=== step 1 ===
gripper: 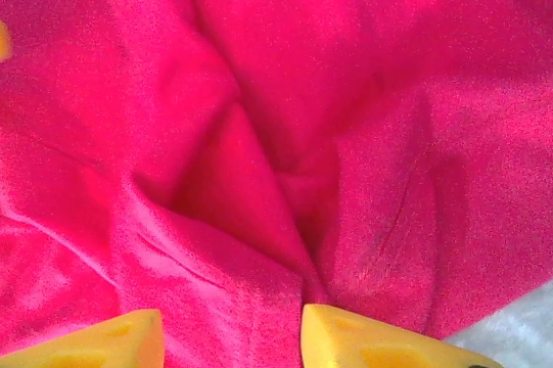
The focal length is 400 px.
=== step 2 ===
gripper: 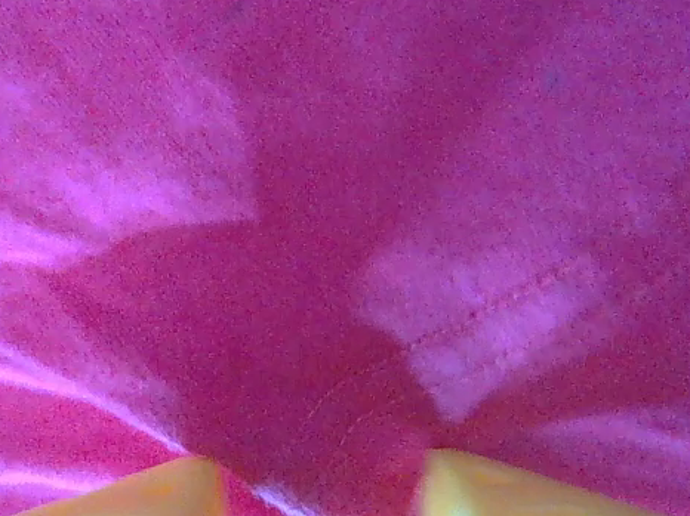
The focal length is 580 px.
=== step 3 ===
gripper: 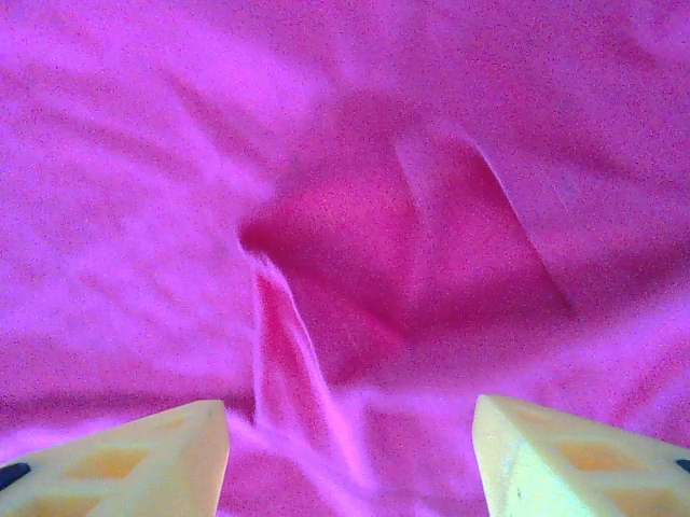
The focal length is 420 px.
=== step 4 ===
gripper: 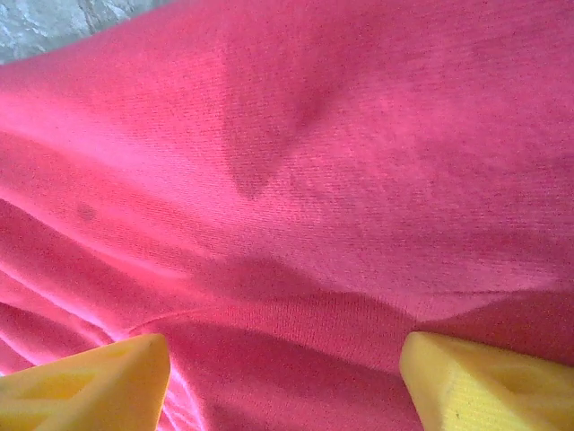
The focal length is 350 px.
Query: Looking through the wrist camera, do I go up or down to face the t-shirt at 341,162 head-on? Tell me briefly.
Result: Up, in the image.
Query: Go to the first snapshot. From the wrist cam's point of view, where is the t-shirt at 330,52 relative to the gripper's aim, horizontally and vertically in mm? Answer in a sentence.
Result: It needs 43 millimeters right and 47 millimeters up.
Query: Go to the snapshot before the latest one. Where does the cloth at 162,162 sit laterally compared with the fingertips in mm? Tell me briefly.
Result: Close to 75 millimeters left.
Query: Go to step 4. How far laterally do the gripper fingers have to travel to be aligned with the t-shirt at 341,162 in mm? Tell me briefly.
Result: Just about 10 millimeters right.
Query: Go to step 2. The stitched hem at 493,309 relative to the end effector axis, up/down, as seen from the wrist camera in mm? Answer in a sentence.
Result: Shift 30 millimeters up to line up.
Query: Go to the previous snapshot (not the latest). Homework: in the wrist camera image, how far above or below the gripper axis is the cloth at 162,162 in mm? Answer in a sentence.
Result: Moving 35 millimeters up aligns it.
